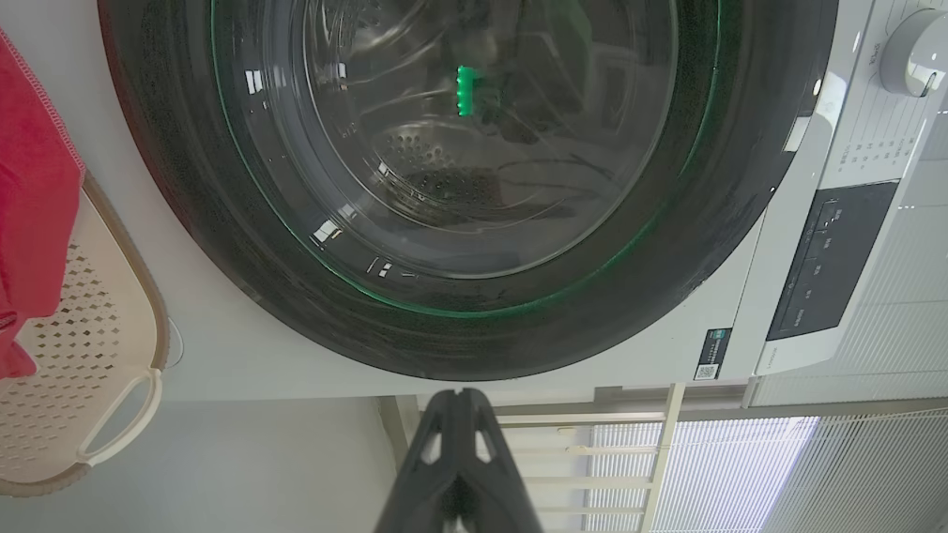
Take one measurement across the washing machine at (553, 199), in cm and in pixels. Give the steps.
Actual size ≈ 62.0 cm
Edges: (165, 199), (897, 199)
Size in the image = 897 − 165 = 732 px
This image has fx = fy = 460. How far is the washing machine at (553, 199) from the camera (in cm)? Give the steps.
Depth = focal length × actual size / size in the image = 460 × 62.0 / 732 = 39.0 cm
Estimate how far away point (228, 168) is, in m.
0.35
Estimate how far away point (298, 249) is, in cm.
38.6
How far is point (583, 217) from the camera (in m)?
0.39
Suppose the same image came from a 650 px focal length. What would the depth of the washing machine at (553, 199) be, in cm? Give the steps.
Depth = focal length × actual size / size in the image = 650 × 62.0 / 732 = 55.1 cm
